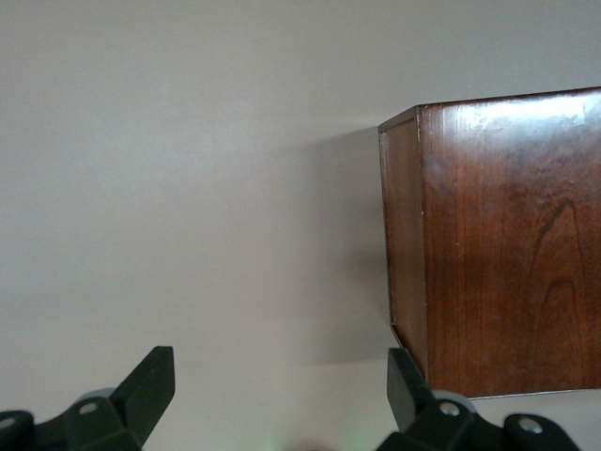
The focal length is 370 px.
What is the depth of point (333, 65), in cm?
56.6
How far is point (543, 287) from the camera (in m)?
0.404
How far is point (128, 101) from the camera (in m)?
0.578
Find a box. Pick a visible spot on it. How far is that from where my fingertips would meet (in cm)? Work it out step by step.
Where the fingertips would meet: at (280, 367), depth: about 16.4 cm
Box: at (507, 245), depth: about 39.6 cm
Forward = object depth - fingertip depth = 39.6 - 16.4 = 23.2 cm
Right of the fingertips: about 23.4 cm
Down from the fingertips: about -4.5 cm
Straight-line distance = sqrt(forward^2 + right^2 + down^2) = sqrt(23.2^2 + 23.4^2 + (-4.5)^2) = 33.3 cm
